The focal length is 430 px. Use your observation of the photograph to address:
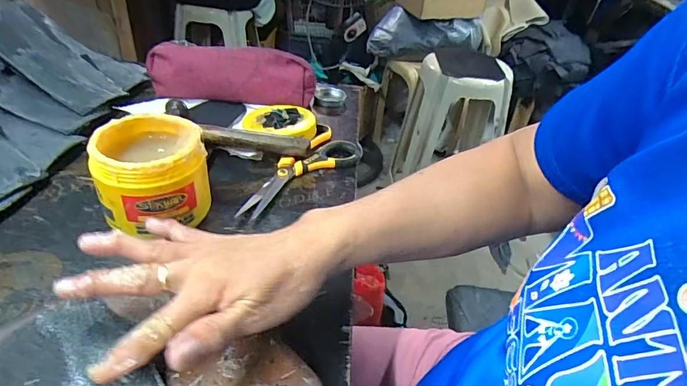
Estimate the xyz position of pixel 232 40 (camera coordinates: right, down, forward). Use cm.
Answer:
(-45.0, -61.5, 174.0)

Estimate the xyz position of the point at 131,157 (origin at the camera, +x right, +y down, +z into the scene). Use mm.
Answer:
(-201, -33, 408)

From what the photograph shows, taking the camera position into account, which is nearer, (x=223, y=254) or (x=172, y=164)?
(x=223, y=254)

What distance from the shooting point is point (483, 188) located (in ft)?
1.134

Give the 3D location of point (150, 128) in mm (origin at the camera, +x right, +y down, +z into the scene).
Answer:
(-185, -62, 414)

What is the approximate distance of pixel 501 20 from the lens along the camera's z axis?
171.5 centimetres

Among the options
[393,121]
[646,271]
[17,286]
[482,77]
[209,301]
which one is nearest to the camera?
[646,271]

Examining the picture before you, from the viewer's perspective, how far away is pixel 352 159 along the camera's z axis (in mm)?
520

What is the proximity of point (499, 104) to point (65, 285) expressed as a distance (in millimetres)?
1223

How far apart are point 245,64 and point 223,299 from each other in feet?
1.336

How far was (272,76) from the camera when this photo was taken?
0.583 metres

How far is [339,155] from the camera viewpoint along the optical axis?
1.735ft

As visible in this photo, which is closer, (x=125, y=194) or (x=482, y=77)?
(x=125, y=194)

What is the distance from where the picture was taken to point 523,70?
156.5 cm

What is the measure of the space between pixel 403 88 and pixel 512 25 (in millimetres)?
497

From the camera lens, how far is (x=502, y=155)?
1.194ft

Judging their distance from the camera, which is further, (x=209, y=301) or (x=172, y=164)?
(x=172, y=164)

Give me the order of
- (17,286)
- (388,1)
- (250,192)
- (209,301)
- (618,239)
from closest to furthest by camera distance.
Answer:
1. (618,239)
2. (209,301)
3. (17,286)
4. (250,192)
5. (388,1)

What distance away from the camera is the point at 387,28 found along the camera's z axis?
1.573 m

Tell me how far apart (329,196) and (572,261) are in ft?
0.951

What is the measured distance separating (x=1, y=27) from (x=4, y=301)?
36.1 centimetres

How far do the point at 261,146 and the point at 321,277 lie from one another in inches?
9.92

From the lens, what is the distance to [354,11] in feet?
4.642
